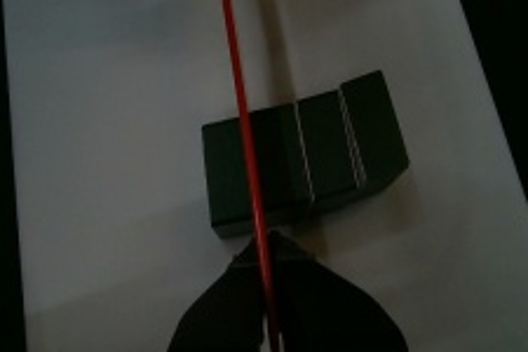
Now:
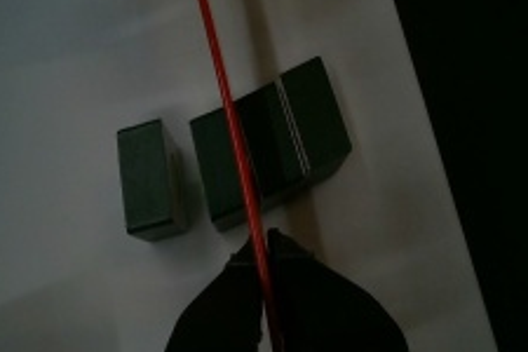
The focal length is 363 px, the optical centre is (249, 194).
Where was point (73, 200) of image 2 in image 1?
[150, 200]
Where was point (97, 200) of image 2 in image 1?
[173, 202]
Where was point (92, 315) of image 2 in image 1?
[166, 315]
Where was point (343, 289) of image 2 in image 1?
on the gripper
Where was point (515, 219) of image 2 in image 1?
out of view
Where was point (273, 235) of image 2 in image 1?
on the gripper
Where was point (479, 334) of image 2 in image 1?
out of view
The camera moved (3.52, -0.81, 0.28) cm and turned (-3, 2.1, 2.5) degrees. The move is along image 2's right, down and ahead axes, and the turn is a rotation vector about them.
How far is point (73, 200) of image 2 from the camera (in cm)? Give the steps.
Same point in image 1: (150, 200)
Lens distortion: small
With the camera's turn undone = (150, 200) rotated by (3, -2.1, -2.5) degrees = (135, 186)
Shift in x = 135 - 73 = 62 px
Pixels from centre = 135 - 249 = -114 px
Depth = (focal length · move right - pixels from centre · move ahead) / shift = (363 · 3.52 - (-114) · 0.28) / 62 = (1277.76 - (-31.92)) / 62 = 1309.68 / 62 = 21.1 cm
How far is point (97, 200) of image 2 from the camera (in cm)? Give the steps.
Same point in image 1: (173, 202)
Lens distortion: small
With the camera's turn undone = (173, 202) rotated by (3, -2.1, -2.5) degrees = (159, 187)
Shift in x = 159 - 97 = 62 px
Pixels from centre = 159 - 249 = -90 px
Depth = (focal length · move right - pixels from centre · move ahead) / shift = (363 · 3.52 - (-90) · 0.28) / 62 = (1277.76 - (-25.2)) / 62 = 1302.96 / 62 = 21.0 cm
